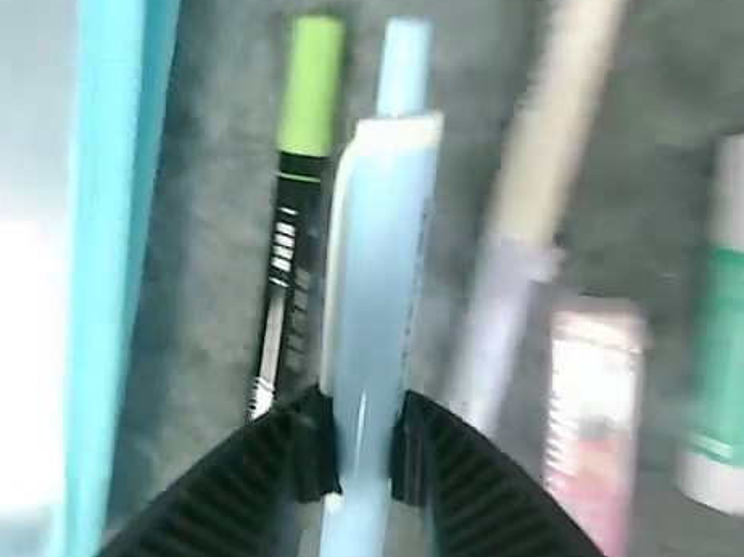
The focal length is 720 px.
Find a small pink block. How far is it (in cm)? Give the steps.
Position in the image: (595, 396)
Edges: (546, 428), (636, 434)
Span in the image = sqrt((636 - 546)**2 + (434 - 428)**2) = 90 px
Actual span ~ 1.9 cm
Depth = focal length * actual span / span in the image = 720 * 1.9 / 90 = 15.2 cm
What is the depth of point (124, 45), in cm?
12.2
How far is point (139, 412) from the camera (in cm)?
17.4
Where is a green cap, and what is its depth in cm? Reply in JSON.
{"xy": [305, 123], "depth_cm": 14.4}
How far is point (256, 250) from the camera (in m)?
0.160
